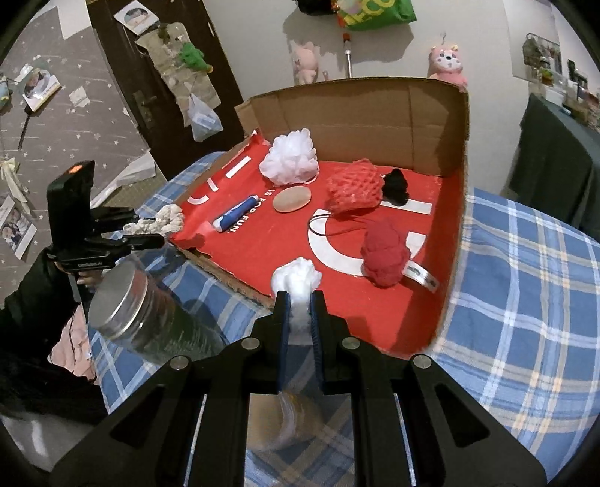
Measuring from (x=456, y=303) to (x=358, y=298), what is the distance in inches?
3.63

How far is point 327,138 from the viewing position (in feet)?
1.129

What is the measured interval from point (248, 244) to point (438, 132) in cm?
28.6

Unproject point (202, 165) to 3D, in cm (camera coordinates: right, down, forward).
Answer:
(-26.8, -20.7, 58.7)

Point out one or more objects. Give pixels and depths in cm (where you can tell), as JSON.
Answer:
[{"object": "white cotton wad", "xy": [296, 275], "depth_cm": 12.8}, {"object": "cloth", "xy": [161, 219], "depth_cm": 23.9}, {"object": "blue plaid sheet", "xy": [525, 281]}]

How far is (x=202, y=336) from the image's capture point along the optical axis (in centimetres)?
16.3

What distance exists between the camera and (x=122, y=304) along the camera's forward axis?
0.331 ft

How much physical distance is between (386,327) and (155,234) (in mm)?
256

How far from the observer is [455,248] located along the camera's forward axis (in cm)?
12.5

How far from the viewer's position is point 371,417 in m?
0.043

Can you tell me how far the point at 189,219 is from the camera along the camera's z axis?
33.6 cm

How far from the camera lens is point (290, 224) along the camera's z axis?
29.1cm

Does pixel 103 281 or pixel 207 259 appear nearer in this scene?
pixel 103 281

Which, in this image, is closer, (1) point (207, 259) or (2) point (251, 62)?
(1) point (207, 259)

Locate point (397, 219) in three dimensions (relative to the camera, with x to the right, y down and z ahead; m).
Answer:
(0.115, -0.022, 0.250)

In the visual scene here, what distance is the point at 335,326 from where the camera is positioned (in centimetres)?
9.0

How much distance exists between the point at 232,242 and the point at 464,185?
0.902ft

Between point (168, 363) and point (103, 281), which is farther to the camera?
point (103, 281)
